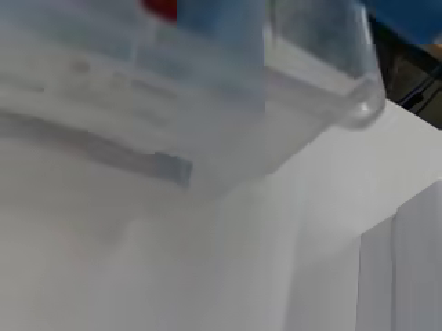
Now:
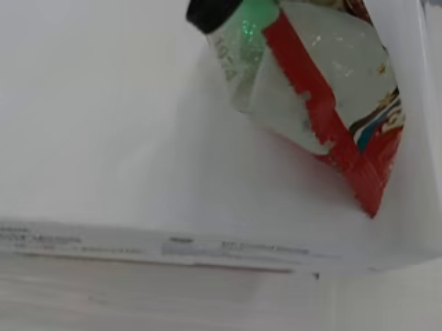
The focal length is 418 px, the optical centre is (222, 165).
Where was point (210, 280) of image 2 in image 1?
[94, 203]
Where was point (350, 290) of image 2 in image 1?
[213, 228]
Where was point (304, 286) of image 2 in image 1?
[176, 220]
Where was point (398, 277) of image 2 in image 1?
[252, 225]
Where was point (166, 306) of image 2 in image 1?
[49, 217]
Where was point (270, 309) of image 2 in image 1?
[144, 233]
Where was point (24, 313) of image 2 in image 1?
out of view
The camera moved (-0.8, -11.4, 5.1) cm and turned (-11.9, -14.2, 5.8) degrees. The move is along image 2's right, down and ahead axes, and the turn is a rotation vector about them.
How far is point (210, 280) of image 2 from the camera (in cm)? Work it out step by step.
Same point in image 1: (94, 203)
Lens distortion: small
Corrected for the turn = (94, 203) rotated by (11.9, 14.2, -5.8) degrees = (201, 123)
Disparity in y = 123 - 280 = -157 px
Pixels from centre = 123 - 165 = -42 px
Depth = (focal length * move down - pixels from centre * move ahead) / disparity = (418 * (-11.4) - (-42) * 5.1) / (-157) = (-4765.2 - (-214.2)) / (-157) = -4551 / (-157) = 29.0 cm
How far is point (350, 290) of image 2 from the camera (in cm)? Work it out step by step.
Same point in image 1: (213, 228)
Lens distortion: small
Corrected for the turn = (213, 228) rotated by (11.9, 14.2, -5.8) degrees = (320, 136)
Disparity in y = 136 - 290 = -154 px
Pixels from centre = 136 - 165 = -29 px
Depth = (focal length * move down - pixels from centre * move ahead) / disparity = (418 * (-11.4) - (-29) * 5.1) / (-154) = (-4765.2 - (-147.9)) / (-154) = -4617.3 / (-154) = 30.0 cm
